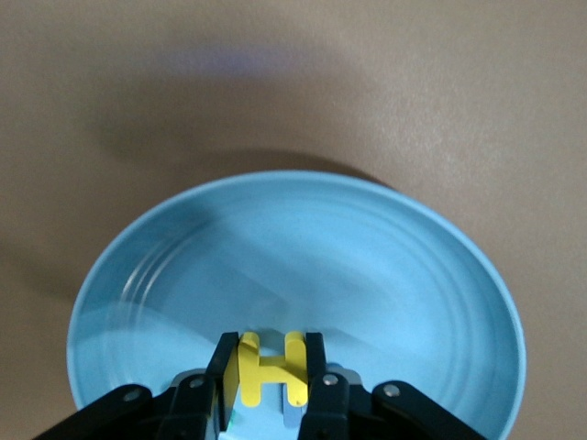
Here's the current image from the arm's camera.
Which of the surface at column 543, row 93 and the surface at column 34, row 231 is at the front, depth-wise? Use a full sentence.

Out of the surface at column 543, row 93 and the surface at column 34, row 231, closest to the camera is the surface at column 543, row 93.

